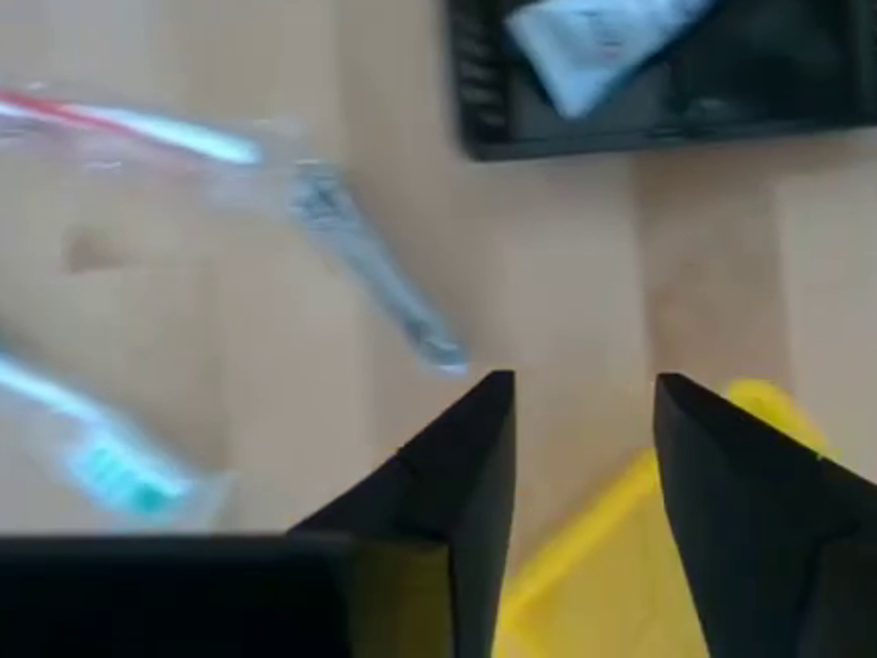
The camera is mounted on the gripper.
Which way, right or left, would the white tube seen at x=595, y=29 travel in the picture if someone kicked it straight at the toothbrush seen at x=323, y=210? -> left
Someone meant to say 'the right one' of the white tube seen at x=595, y=29 and the toothbrush seen at x=323, y=210, as the camera sees them, but said 'the left one' by mistake. Which did they intend, the toothbrush seen at x=323, y=210 or the white tube seen at x=595, y=29? -> the white tube
